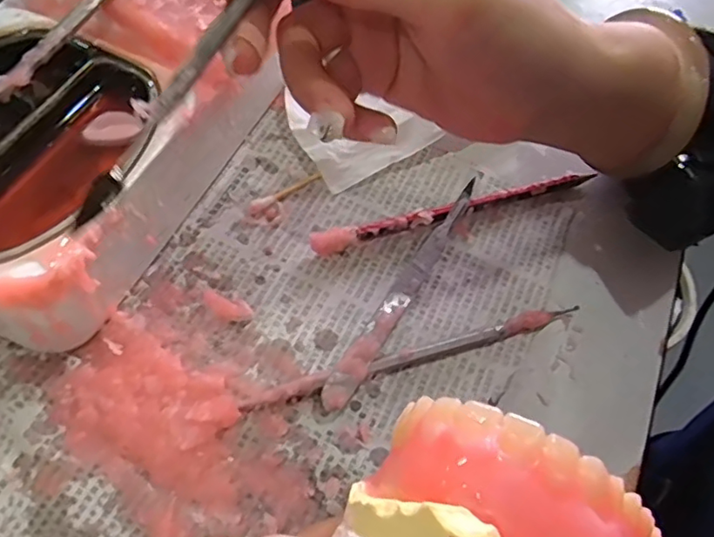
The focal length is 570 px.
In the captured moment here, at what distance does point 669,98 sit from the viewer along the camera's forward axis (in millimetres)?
237

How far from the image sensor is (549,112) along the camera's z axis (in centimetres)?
22.3

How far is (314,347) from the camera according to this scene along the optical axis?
24.6cm

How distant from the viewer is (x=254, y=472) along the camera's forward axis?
21.6cm

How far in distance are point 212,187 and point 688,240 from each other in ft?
0.735

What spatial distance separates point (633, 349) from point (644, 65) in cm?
12.6

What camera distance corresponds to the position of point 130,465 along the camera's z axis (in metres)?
0.212

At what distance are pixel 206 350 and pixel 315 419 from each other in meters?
0.054

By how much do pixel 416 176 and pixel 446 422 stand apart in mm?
203

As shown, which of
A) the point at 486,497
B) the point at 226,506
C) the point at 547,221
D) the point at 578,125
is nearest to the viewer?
the point at 486,497

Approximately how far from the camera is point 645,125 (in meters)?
0.241

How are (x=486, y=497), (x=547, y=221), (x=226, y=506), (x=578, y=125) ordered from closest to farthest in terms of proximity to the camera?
(x=486, y=497)
(x=226, y=506)
(x=578, y=125)
(x=547, y=221)

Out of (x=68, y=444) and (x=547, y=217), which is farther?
(x=547, y=217)

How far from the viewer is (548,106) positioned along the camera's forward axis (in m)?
0.219

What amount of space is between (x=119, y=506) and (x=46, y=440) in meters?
0.037

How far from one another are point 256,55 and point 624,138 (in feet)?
0.536

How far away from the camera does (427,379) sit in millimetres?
246

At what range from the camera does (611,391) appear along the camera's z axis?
0.255 metres

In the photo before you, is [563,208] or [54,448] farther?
[563,208]

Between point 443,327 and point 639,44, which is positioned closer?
point 639,44

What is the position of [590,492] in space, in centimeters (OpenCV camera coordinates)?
(4.3, 4.1, 10.5)

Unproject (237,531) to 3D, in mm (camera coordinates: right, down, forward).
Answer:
(-43, 95, 207)

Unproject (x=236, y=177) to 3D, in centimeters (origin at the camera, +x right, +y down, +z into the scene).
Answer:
(-6.0, -4.5, 28.6)
